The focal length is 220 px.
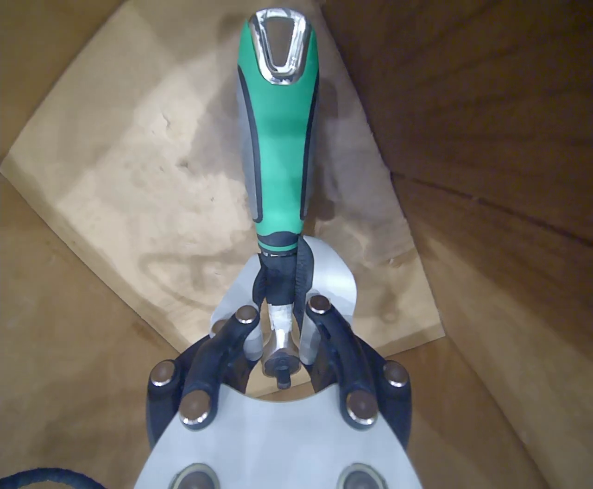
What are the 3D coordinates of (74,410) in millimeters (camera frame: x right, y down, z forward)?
(-127, 96, 126)

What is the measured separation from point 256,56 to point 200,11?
0.070 metres

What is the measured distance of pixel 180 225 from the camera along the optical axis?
5.86 inches

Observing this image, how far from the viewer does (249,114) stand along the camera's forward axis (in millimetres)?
77

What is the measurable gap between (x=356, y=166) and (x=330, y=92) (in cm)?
4.2

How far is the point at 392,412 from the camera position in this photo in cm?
6.0

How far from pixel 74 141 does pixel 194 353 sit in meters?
0.149

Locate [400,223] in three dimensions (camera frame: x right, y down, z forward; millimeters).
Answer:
(72, -16, 140)

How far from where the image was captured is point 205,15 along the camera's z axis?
0.320ft

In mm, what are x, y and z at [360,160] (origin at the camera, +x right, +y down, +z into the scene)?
(42, -50, 125)

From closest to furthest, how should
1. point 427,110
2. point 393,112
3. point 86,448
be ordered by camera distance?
1. point 427,110
2. point 393,112
3. point 86,448

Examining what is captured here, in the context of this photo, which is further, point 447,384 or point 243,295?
point 447,384

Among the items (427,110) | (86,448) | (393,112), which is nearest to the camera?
(427,110)

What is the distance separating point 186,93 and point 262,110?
2.74 inches

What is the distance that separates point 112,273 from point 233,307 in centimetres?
13.4

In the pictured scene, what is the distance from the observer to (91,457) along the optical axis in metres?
0.121

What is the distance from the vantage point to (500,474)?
0.103m

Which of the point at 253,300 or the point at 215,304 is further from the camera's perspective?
the point at 215,304

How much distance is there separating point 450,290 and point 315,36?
5.40 inches

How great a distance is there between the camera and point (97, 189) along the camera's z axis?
14.0cm

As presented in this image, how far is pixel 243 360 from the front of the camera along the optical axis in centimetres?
8.4

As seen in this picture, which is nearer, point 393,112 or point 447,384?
point 393,112

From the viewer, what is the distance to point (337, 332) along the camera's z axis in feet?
0.252
